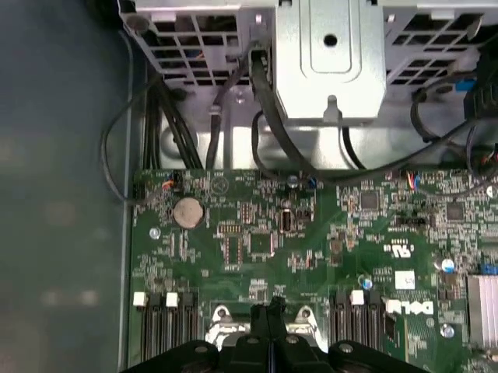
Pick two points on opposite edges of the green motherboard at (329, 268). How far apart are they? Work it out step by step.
True size ~ 23.9 cm
Endpoints: (130, 265), (491, 272)
Size in pixels = sqrt((491 - 130)**2 + (272 - 265)**2) = 361 px
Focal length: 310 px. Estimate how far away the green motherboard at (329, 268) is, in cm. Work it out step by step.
Depth = focal length * true size / size in pixels = 310 * 23.9 / 361 = 20.5 cm
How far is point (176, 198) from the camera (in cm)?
21.4
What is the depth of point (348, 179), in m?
0.201
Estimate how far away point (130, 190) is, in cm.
21.0
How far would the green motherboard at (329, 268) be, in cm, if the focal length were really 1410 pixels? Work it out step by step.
Depth = focal length * true size / size in pixels = 1410 * 23.9 / 361 = 93.3 cm
